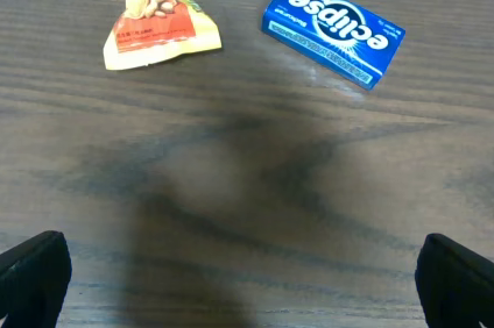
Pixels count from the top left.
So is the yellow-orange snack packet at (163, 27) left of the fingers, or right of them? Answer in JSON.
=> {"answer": "left"}
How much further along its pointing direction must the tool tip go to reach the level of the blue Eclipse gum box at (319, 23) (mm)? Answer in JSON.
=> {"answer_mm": 147}
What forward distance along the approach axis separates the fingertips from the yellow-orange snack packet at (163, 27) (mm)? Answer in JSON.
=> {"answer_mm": 141}
